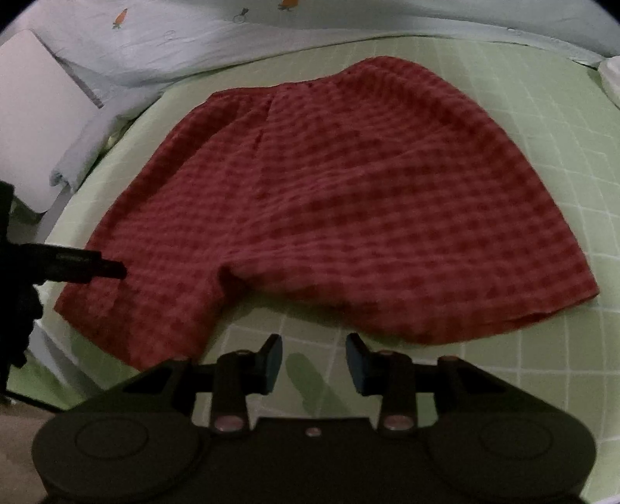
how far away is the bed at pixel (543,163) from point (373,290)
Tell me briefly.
Best guess: 0.196 metres.

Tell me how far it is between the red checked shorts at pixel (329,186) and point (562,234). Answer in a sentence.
It comes to 0.175 metres.

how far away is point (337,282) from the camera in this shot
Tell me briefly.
Maybe 0.170 metres.

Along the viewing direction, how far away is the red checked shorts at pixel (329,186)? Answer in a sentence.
That's 0.209 metres.

